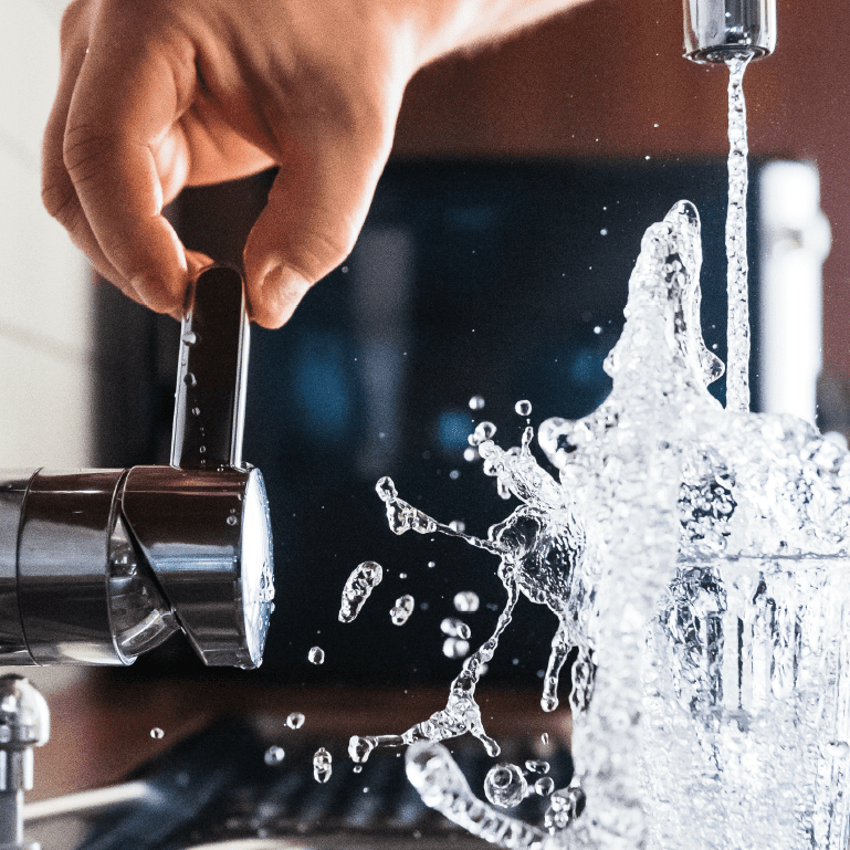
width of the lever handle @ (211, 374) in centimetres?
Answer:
1.6 cm
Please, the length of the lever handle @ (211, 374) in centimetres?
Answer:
4.8 cm
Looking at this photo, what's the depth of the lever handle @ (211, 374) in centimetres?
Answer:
36.3 cm
